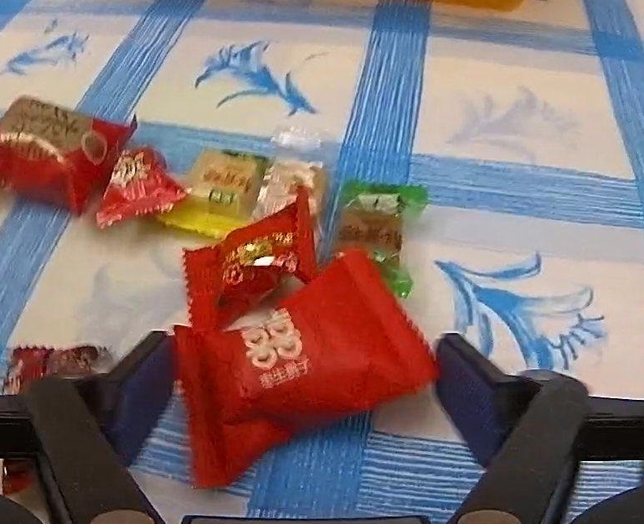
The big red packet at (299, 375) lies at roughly 15.1cm from the camera.
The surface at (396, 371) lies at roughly 15.2cm from the camera.
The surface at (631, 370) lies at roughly 17.5cm from the camera.
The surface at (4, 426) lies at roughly 7.9cm from the camera.
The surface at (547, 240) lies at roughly 20.7cm from the camera.
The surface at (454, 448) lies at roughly 16.4cm from the camera.
